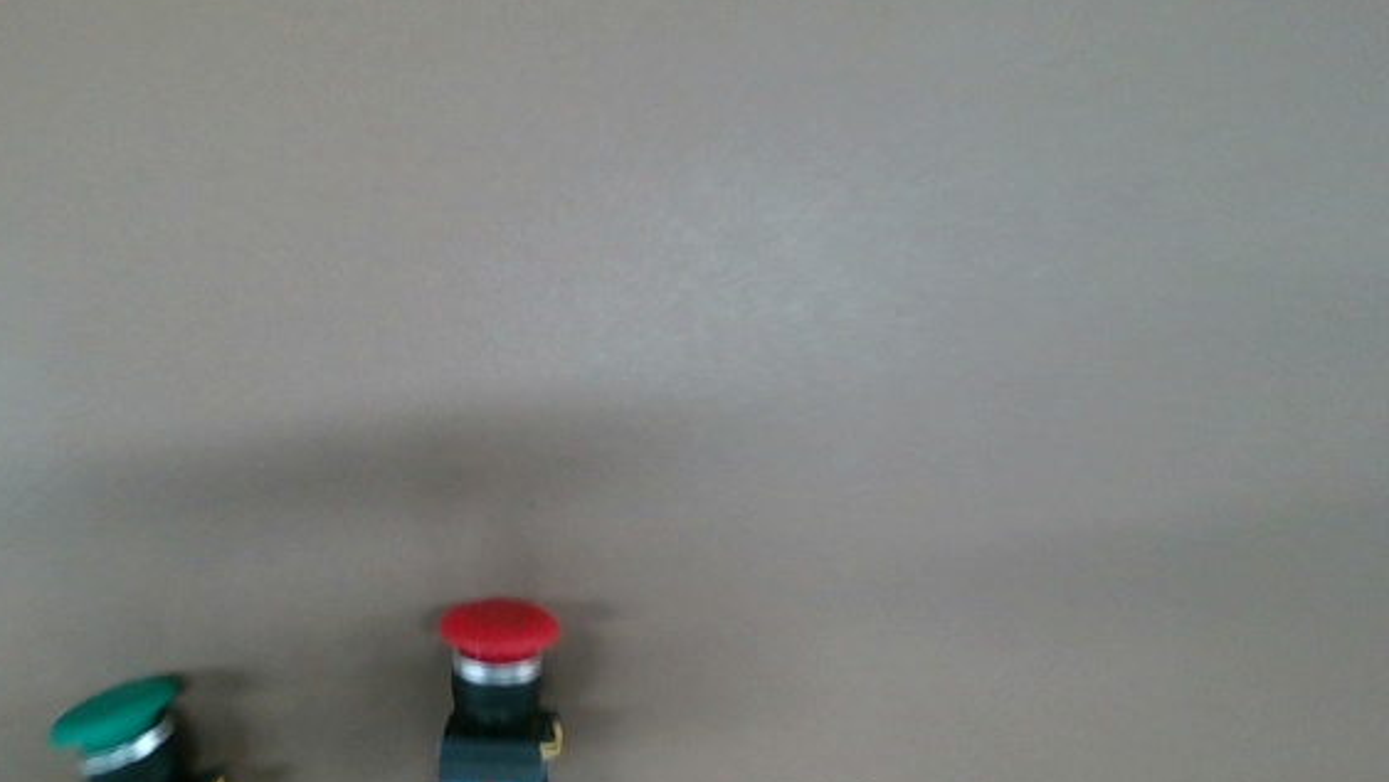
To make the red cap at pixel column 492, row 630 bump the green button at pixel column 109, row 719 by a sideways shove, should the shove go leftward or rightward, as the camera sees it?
leftward
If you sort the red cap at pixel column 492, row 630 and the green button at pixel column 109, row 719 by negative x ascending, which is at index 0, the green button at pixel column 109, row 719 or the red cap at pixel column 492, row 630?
the red cap
